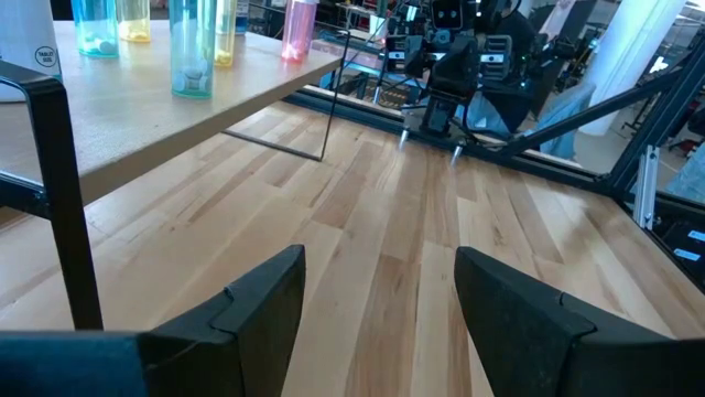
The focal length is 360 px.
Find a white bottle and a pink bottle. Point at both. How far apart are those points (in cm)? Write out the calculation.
White bottle: pixel (28, 39), depth: about 14.0 cm
Pink bottle: pixel (297, 23), depth: about 34.1 cm
Difference across the image: about 13.0 cm
Depth difference = 34.1 - 14.0 = 20.1 cm
Distance = sqrt(difference across the image^2 + depth difference^2) = sqrt(13.0^2 + 20.1^2) = 23.9 cm
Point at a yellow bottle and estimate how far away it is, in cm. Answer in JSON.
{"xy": [136, 34], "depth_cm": 28.9}
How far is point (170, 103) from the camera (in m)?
0.19
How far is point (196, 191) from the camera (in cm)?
38.6
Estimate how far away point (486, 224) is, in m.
0.47
